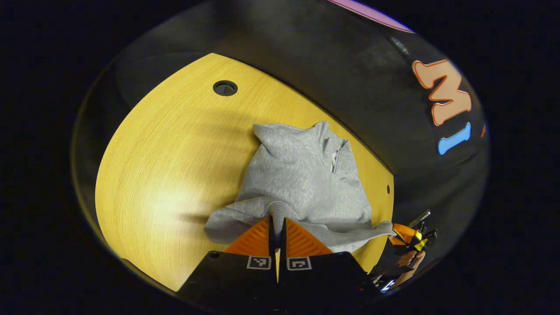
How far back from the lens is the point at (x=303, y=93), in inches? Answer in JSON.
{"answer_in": 13.6}
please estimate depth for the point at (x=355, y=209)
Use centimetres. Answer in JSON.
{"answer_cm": 29.4}
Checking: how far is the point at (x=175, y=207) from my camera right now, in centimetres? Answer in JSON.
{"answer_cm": 14.8}
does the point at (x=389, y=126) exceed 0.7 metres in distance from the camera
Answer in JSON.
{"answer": false}
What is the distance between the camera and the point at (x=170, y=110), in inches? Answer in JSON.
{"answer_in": 6.9}
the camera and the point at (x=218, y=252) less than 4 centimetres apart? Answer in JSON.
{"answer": false}
